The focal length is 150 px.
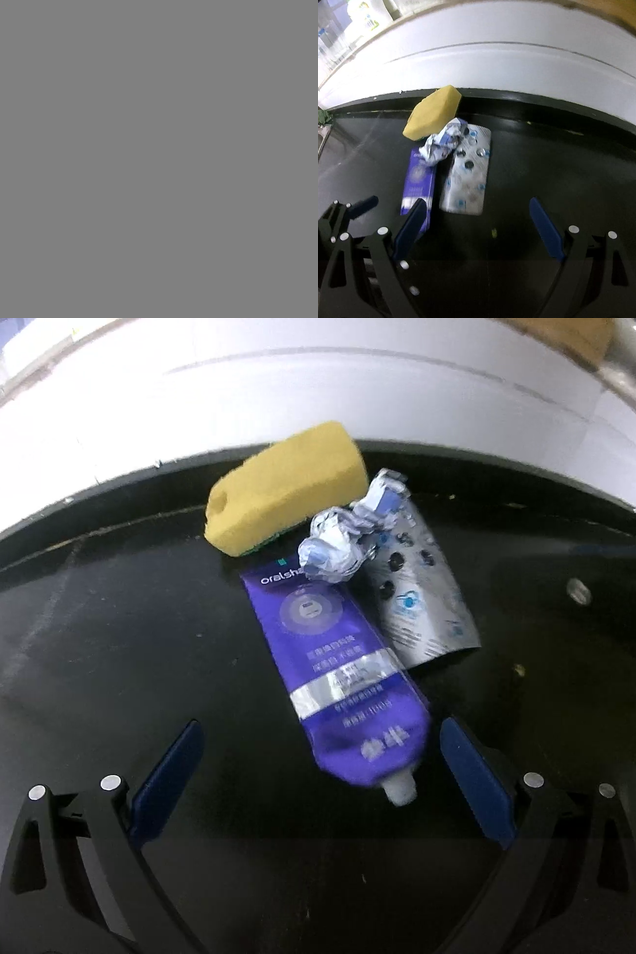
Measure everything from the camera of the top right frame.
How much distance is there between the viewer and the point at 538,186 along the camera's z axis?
175 mm

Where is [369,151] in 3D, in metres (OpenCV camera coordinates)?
(-0.231, -0.016, 0.265)

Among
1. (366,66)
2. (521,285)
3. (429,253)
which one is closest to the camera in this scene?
(521,285)

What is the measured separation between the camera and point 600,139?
0.17 m

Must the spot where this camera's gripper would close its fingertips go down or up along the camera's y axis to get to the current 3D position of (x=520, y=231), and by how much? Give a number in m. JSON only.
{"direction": "down", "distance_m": 0.048}

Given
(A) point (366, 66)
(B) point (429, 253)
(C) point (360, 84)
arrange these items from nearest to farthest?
(B) point (429, 253)
(A) point (366, 66)
(C) point (360, 84)

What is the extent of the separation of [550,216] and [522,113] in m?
0.16

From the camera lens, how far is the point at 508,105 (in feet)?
0.65

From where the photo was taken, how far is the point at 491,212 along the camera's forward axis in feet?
0.57

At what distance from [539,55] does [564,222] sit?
0.528ft

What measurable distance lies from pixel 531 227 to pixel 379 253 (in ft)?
0.52

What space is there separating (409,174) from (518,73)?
0.20 metres

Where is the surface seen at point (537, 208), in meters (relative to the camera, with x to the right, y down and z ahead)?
(0.043, 0.035, 0.097)

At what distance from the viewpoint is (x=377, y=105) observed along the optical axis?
0.29m

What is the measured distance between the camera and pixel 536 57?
0.13m

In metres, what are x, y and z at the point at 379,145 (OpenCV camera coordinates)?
(-0.204, -0.028, 0.264)

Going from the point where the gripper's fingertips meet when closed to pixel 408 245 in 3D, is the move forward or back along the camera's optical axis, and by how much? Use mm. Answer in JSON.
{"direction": "back", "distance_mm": 56}

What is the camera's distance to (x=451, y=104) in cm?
17.7

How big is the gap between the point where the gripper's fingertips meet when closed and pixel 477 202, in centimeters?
4.5

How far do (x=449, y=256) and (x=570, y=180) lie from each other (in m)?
0.19

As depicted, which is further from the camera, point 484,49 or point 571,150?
point 571,150

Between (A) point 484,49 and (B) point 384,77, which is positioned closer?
(A) point 484,49

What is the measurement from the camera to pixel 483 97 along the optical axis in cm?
19.9

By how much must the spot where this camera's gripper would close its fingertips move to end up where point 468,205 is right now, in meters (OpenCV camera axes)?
(-0.013, 0.015, 0.038)

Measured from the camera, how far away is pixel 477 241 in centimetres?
16.4

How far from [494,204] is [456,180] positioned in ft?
0.18
